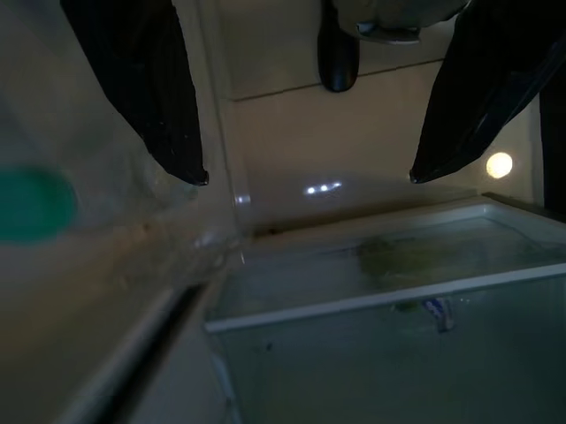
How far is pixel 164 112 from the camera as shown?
0.079 meters

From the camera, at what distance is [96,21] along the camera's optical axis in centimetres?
6.3

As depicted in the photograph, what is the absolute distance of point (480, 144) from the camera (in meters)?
0.085

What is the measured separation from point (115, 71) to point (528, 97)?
8.6 centimetres

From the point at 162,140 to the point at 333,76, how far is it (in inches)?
24.13

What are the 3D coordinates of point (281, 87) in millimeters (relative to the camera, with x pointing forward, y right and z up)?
(675, -3, 252)

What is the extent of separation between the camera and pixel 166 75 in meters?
0.078

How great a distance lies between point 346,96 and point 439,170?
61.8 cm

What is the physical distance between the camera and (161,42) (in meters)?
0.073

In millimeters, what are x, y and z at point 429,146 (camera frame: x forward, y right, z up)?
(105, 44, 22)

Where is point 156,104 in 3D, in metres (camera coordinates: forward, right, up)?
(0.076, -0.028, 0.025)

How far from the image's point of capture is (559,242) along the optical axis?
1.359 ft

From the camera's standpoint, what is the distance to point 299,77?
0.671 m

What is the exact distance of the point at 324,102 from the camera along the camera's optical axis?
67.8 cm

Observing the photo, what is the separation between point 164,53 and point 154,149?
0.92 inches

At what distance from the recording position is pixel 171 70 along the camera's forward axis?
0.262 feet

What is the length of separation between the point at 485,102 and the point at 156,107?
0.072 metres
